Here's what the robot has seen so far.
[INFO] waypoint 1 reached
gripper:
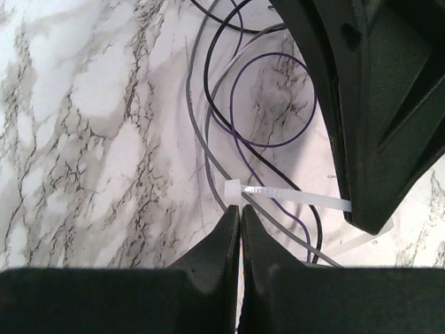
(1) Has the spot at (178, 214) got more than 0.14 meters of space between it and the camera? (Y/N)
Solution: Y
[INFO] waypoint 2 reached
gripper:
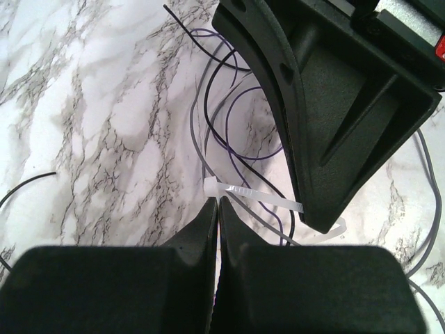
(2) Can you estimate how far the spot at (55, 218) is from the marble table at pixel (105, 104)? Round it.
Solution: Estimated: 0.13 meters.
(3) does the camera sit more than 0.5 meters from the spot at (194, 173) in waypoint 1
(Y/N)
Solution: N
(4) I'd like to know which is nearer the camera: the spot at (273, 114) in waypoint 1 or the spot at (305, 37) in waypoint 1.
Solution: Going with the spot at (305, 37) in waypoint 1.
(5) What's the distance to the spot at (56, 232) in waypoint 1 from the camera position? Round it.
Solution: I'd estimate 0.24 meters.
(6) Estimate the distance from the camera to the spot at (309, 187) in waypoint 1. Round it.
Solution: It's roughly 0.23 meters from the lens.
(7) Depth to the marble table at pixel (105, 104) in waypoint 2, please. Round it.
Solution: Approximately 0.29 meters.
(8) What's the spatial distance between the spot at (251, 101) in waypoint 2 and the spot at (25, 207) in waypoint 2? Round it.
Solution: Around 0.24 meters.
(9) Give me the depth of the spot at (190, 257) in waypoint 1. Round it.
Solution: Maybe 0.09 meters.
